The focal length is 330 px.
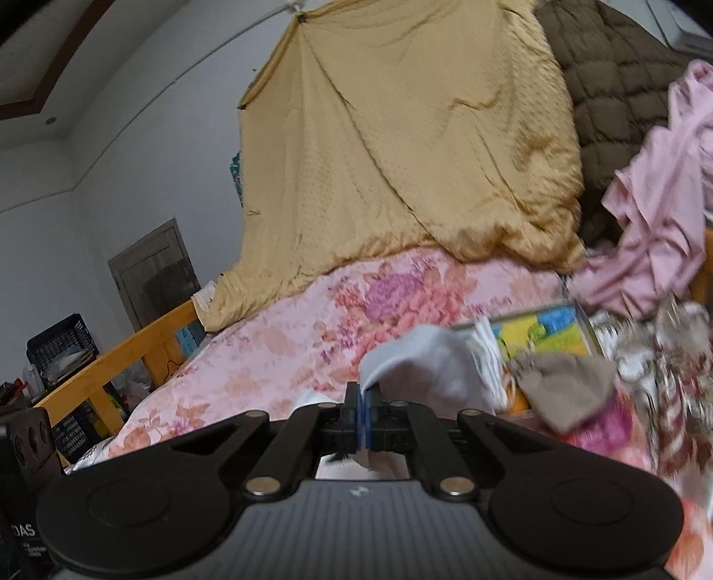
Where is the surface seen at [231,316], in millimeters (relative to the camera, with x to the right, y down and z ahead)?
(-347, 19, 838)

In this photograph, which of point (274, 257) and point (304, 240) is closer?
point (304, 240)

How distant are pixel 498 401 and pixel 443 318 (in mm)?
316

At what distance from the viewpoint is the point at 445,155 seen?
830mm

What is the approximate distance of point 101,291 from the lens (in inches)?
79.30

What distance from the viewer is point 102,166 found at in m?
1.548

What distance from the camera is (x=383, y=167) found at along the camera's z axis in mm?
874

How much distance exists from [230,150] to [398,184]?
2.969ft

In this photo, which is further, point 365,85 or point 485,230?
point 365,85

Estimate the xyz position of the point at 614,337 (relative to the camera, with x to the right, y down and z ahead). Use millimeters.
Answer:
(368, 39, 374)

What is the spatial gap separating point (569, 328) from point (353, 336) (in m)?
0.429

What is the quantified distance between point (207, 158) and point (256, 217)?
0.536m

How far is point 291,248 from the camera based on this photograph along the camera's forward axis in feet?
3.228

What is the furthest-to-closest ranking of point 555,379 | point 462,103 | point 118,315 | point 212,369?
point 118,315
point 462,103
point 212,369
point 555,379

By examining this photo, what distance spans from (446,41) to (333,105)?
0.447 m

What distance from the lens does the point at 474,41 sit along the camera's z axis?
0.728 m

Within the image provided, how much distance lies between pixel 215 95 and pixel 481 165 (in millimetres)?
1234

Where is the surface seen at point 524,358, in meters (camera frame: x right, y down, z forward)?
(0.198, 0.059, 0.364)

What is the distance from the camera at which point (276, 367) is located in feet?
2.123

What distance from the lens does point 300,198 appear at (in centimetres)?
95.8

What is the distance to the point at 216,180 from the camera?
1370mm

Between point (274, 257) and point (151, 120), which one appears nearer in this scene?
point (274, 257)

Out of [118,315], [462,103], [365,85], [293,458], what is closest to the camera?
[293,458]
